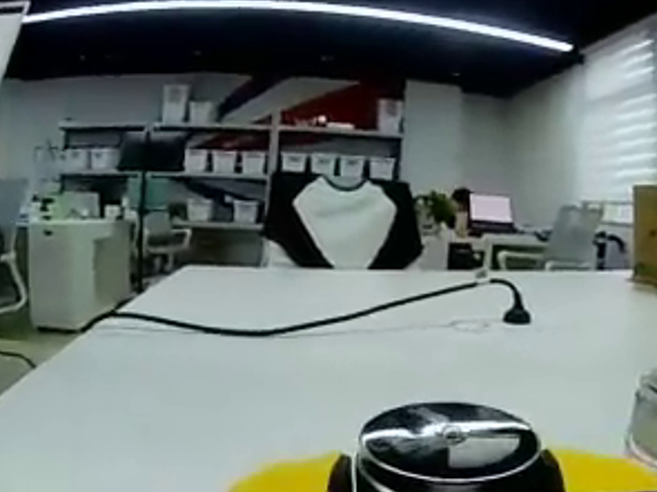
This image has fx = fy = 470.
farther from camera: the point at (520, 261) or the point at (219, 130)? The point at (219, 130).
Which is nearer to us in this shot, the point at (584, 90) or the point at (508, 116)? The point at (584, 90).
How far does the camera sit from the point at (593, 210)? 2.53 metres.
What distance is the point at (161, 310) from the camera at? 0.62 metres.
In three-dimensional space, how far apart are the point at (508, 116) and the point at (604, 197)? 2.24 metres.
